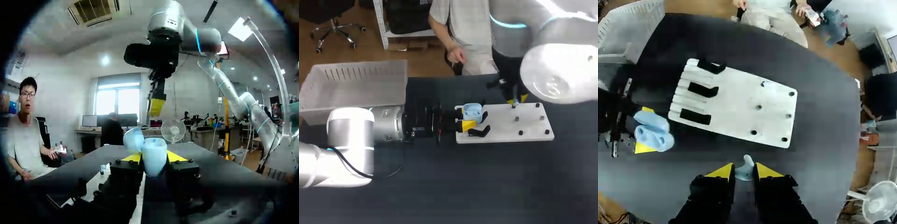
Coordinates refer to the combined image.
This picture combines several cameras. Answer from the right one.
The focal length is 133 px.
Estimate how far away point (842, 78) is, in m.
0.419
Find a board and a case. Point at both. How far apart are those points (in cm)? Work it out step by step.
Board: pixel (743, 107), depth ≈ 30.3 cm
Case: pixel (654, 132), depth ≈ 12.4 cm
Difference across the image ≈ 10.5 cm
Depth difference = 30.3 − 12.4 = 17.9 cm
Straight-line distance = √(difference across the image² + depth difference²) = √(10.5² + 17.9²) = 20.8 cm
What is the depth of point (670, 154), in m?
0.259
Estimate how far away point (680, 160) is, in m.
0.263
